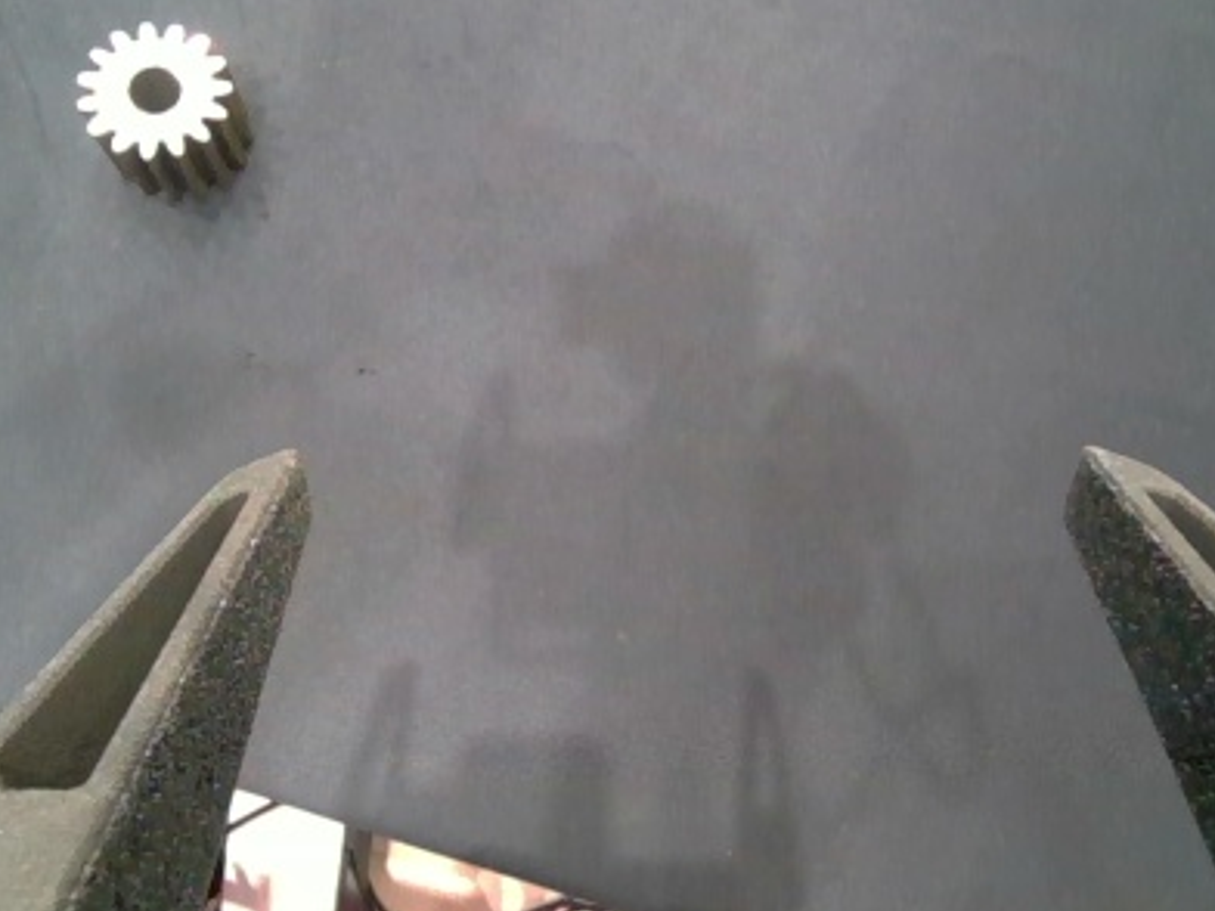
* **the gear at column 165, row 106 span across:** 41 mm
